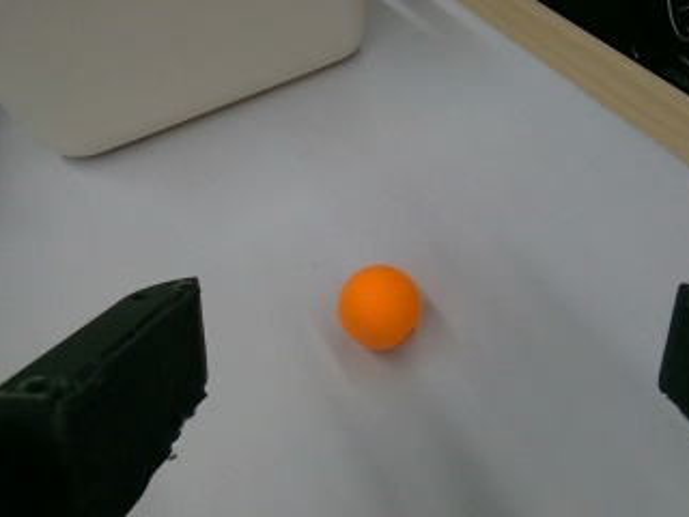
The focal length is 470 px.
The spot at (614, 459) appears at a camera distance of 19.5 centimeters.
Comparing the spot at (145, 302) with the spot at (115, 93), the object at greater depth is the spot at (115, 93).
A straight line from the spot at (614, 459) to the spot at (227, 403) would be 17.6 centimeters long.
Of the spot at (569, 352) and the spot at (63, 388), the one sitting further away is the spot at (569, 352).
